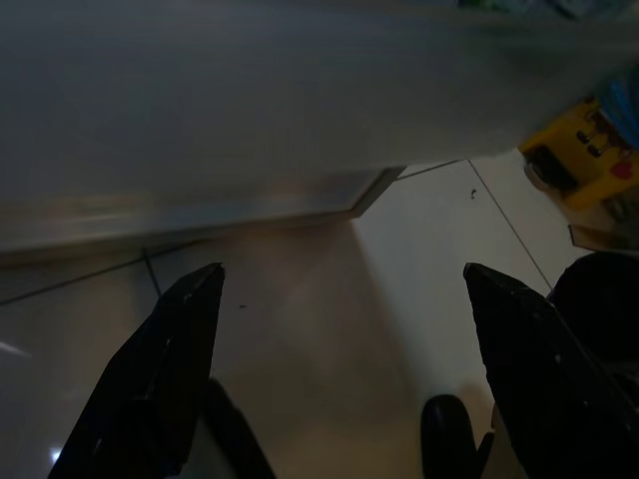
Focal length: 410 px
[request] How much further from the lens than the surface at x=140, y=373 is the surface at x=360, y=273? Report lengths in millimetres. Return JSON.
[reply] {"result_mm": 557}
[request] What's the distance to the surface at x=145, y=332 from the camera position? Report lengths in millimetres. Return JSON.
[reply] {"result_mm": 80}
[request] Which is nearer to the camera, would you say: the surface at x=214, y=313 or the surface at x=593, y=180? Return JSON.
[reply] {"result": "surface at x=214, y=313"}
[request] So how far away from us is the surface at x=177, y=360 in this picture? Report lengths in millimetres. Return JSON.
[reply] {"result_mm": 77}
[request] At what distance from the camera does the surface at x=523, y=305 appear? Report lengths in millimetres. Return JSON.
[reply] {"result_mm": 84}
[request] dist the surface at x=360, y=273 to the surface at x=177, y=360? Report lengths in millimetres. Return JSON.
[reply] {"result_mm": 559}
